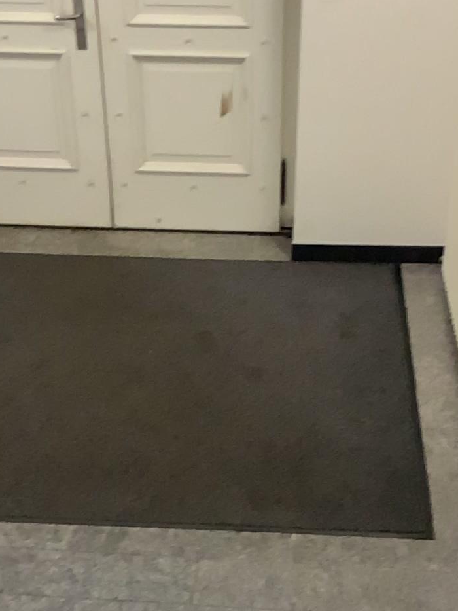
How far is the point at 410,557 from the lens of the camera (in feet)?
10.5

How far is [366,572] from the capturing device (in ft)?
10.3

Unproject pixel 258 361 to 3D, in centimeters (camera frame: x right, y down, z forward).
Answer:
(12, 22, 420)

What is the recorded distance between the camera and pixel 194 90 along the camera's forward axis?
16.4ft

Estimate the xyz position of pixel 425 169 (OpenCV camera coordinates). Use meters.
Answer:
(0.91, -0.63, 4.86)

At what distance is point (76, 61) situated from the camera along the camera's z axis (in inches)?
195

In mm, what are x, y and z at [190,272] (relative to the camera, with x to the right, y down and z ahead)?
(-184, -153, 4905)

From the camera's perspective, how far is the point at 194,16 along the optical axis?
4.87 metres

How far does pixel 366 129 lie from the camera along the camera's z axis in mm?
4750

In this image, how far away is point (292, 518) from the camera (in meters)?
3.37

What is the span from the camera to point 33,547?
3.25 meters

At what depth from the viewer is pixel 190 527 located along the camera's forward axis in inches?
131
